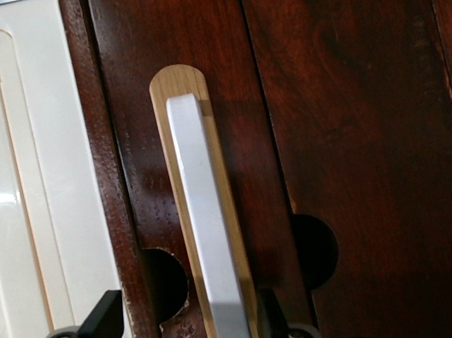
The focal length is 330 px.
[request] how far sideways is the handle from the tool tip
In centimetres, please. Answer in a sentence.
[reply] The lateral shift required before the jaws line up with the handle is 1.1 cm to the right.
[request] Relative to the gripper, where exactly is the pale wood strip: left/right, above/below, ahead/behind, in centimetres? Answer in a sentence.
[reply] For the tool tip to get to the pale wood strip, move it 0.2 cm to the left, 9.8 cm up and 2.2 cm forward.
